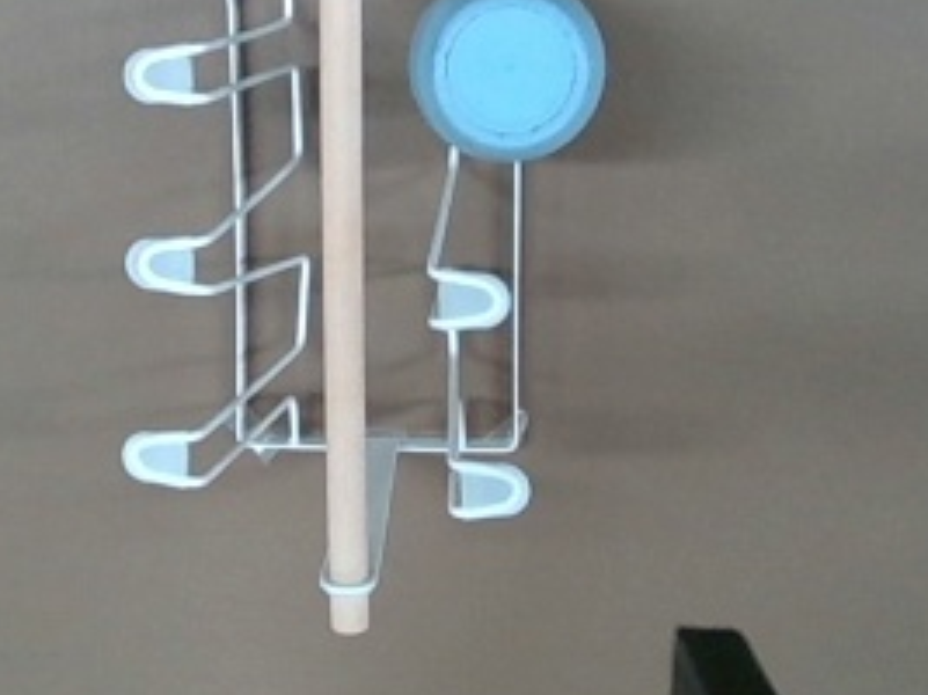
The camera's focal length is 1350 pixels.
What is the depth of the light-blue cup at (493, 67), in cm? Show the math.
Actual size ≈ 6.5 cm
Endpoints: (411, 67), (603, 67)
Apparent size = 603 − 411 = 192 px
Distance = focal length × actual size / apparent size = 1350 × 6.5 / 192 = 45.7 cm
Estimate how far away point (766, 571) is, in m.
0.641
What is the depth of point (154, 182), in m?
0.637
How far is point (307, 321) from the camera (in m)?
0.640
